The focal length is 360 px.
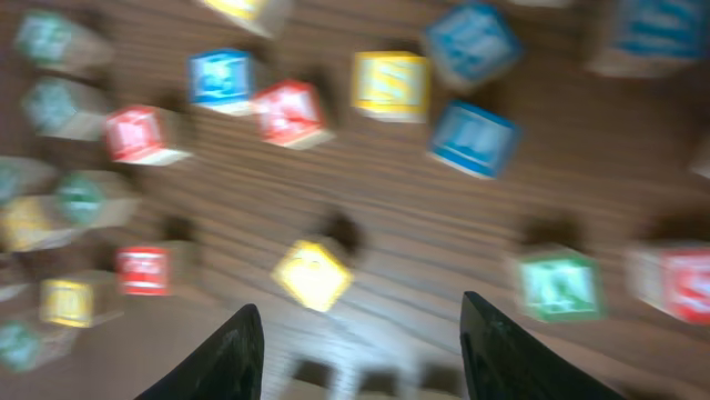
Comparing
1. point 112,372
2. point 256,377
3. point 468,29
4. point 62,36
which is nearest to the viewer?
point 256,377

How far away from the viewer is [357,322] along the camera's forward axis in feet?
0.75

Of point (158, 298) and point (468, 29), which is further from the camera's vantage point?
point (158, 298)

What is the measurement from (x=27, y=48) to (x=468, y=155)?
301 mm

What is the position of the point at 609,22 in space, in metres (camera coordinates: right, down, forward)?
(0.132, -0.089, 0.182)

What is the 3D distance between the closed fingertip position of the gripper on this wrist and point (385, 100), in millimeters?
132

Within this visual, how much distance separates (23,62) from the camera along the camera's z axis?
285mm

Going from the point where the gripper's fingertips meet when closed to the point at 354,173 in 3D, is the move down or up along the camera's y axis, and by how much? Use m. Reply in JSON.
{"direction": "up", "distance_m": 0.050}

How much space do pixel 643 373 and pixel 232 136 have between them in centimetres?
28.2

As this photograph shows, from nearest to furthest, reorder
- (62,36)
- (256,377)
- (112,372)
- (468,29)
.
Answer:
(256,377) < (468,29) < (62,36) < (112,372)

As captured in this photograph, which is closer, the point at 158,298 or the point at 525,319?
the point at 525,319

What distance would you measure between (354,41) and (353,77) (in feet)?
0.07

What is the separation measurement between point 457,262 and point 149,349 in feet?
0.76

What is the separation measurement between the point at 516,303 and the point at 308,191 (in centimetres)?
14.2

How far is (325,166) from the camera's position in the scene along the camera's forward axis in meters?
0.23

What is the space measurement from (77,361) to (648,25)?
425mm

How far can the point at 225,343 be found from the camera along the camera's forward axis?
0.232 feet

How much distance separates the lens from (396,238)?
22.3 centimetres

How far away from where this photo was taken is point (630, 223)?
19.4 cm

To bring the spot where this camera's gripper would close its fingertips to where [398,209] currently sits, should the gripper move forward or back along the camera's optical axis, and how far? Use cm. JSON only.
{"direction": "forward", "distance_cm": 12.7}

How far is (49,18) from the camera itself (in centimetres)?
24.1

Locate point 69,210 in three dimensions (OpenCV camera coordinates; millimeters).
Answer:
(-190, 8, 241)

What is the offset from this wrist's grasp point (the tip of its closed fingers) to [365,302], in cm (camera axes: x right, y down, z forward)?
(0.9, 3.1, 13.3)

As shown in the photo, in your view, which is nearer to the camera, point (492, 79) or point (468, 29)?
point (468, 29)

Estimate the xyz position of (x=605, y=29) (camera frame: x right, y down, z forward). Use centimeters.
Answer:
(13.2, -8.8, 18.6)

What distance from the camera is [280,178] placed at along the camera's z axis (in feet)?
0.78

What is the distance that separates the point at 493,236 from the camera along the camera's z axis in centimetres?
21.0
